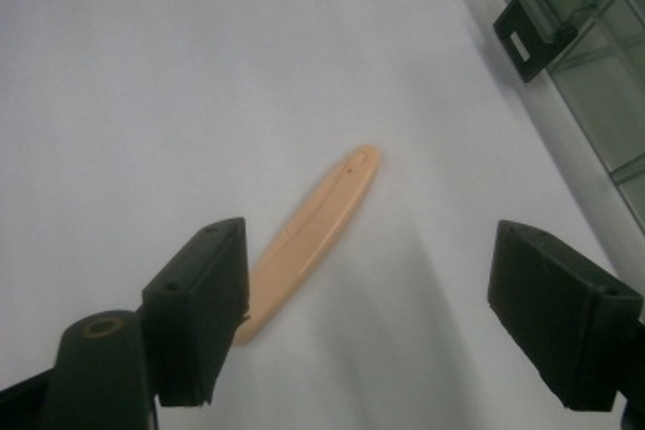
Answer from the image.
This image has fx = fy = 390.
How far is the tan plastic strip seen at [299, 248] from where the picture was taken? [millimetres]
The camera is 130 millimetres from the tan plastic strip seen at [299, 248].
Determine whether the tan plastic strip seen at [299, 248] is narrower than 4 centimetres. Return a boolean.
True
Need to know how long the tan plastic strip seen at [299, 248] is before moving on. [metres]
Maybe 0.069 metres.
